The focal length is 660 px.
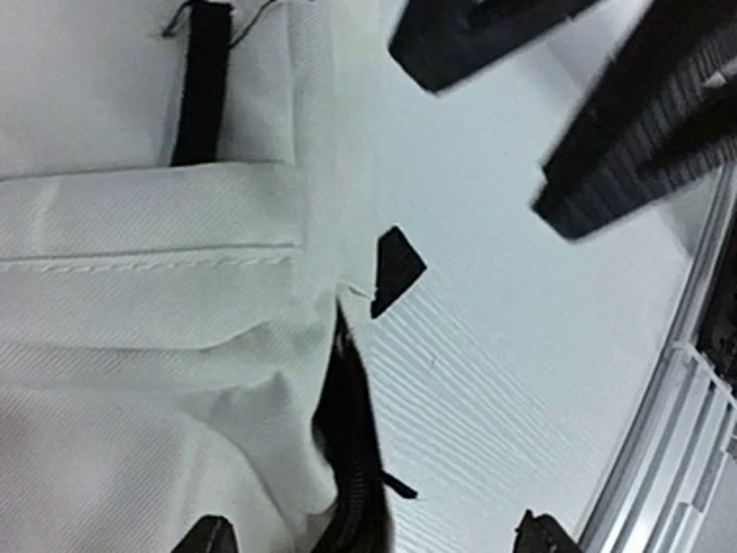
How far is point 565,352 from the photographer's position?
1.203 feet

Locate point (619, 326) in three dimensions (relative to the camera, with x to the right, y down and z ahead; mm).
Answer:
(157, 34, 393)

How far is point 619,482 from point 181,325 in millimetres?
320

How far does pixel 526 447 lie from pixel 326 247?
0.706 ft

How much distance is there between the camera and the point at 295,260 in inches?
5.85

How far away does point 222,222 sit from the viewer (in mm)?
142

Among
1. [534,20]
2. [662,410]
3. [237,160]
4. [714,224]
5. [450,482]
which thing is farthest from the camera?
[714,224]

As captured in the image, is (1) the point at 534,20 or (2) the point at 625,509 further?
(2) the point at 625,509

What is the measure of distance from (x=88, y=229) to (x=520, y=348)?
0.859ft

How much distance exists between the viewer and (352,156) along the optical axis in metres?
0.200

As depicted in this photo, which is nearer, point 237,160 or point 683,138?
point 683,138

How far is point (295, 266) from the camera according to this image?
0.489 feet

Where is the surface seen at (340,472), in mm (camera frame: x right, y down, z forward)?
(-8, 54, 177)

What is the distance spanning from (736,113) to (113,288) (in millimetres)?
130

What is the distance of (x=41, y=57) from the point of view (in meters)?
0.150

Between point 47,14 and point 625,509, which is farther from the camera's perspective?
point 625,509

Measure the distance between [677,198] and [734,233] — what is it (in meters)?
0.060

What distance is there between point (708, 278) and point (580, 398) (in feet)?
0.500

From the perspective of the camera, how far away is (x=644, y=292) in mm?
408

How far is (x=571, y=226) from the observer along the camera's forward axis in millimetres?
98

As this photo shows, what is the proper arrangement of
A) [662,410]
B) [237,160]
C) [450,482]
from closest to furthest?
[237,160], [450,482], [662,410]

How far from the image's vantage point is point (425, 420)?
1.038 feet

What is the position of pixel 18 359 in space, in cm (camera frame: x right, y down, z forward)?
(-8.7, 2.2, 14.9)
